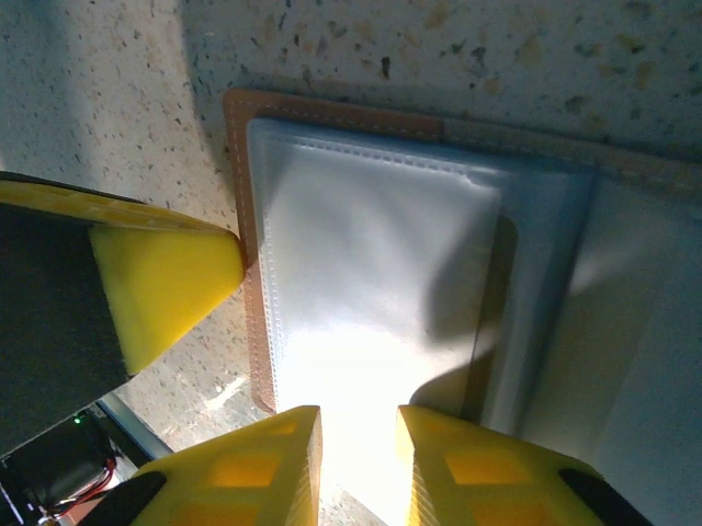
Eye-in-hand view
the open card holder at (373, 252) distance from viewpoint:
3.1 in
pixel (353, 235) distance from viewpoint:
3.2 in
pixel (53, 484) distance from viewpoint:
13.7 in
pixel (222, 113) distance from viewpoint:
4.4 in
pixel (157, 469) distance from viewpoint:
2.5 in
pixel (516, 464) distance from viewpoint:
2.6 in
